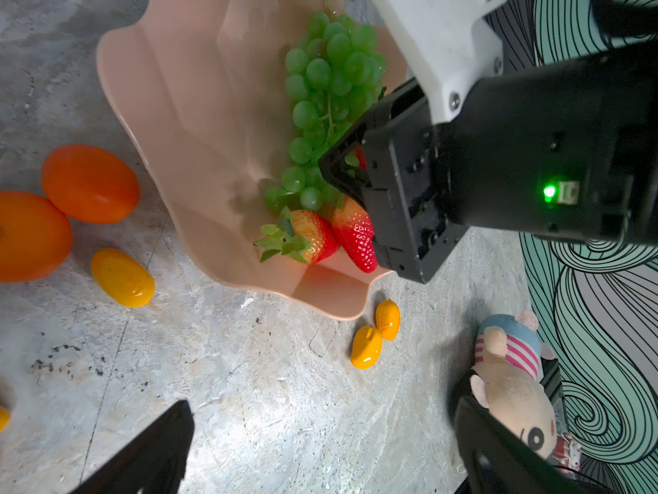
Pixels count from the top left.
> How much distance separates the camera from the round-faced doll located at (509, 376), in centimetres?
It's 31.6 centimetres away.
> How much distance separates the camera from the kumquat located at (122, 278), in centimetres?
It's 15.4 centimetres away.
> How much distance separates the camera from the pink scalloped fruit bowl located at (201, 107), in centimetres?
It's 18.9 centimetres away.
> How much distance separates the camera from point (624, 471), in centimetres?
It's 52.2 centimetres away.
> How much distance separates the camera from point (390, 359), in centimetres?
It's 29.8 centimetres away.
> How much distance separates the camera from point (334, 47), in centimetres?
It's 20.2 centimetres away.
